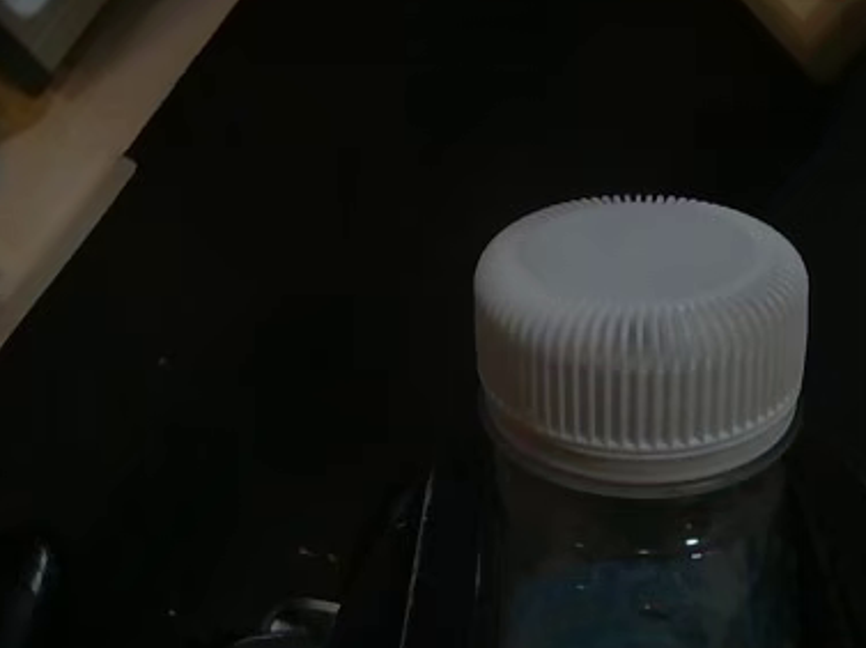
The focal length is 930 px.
- Width across the ribbed white cap, please. Measure in mm. Roughly is fine. Return JSON.
- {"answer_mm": 27}
- How far off is the ribbed white cap from whoever took this picture? Measure in mm. Roughly is fine. Return JSON.
- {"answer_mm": 68}
